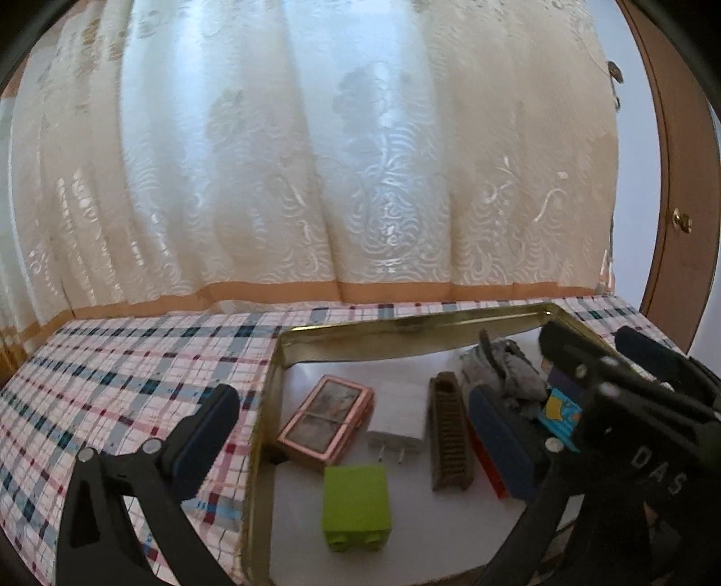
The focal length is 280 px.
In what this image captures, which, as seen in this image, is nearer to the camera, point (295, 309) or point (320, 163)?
point (320, 163)

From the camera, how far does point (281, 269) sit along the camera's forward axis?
1.144 ft

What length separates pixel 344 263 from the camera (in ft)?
1.141

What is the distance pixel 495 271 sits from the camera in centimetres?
34.1

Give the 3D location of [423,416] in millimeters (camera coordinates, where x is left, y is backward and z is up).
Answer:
(-49, -176, -75)

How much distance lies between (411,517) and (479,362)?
0.112m

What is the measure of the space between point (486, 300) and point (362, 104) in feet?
0.984

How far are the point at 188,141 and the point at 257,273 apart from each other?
0.729 ft

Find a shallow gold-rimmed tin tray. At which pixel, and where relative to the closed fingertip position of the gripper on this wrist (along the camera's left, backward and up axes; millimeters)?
(406, 322), offset (-47, -109, 22)

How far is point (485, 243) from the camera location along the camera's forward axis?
1.059ft

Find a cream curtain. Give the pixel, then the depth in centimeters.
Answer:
(316, 158), 28.2 centimeters

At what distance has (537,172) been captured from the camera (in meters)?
0.261

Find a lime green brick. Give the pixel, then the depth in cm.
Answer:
(356, 507), 10.4 cm

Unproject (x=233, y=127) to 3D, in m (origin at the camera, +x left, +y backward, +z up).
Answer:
(0.141, -0.254, 0.215)

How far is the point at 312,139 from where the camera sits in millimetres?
270

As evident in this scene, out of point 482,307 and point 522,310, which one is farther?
point 482,307

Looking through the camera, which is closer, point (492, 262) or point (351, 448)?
point (351, 448)

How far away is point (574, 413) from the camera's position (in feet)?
0.443

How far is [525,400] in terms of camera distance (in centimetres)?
13.7

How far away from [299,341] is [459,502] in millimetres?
174

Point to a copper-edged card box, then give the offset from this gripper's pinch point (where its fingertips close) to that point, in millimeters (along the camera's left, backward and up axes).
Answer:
(326,419), offset (18, -43, -40)

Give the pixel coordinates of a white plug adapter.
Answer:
(399, 422)
